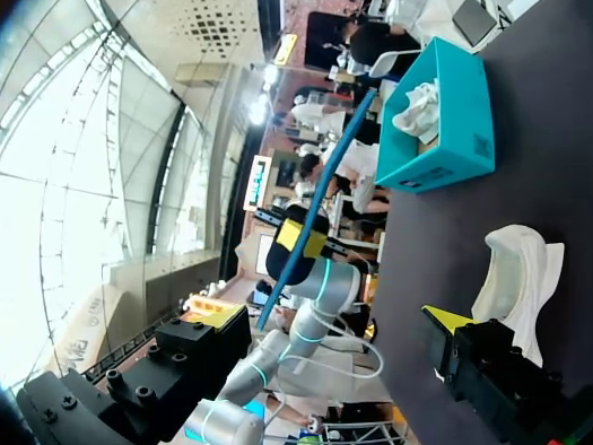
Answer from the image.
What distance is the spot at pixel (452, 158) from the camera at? approximately 0.35 m
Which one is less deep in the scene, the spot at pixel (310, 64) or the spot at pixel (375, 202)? the spot at pixel (375, 202)
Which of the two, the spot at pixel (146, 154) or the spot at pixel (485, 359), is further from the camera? the spot at pixel (146, 154)
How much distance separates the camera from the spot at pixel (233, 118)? approximately 6.38 m
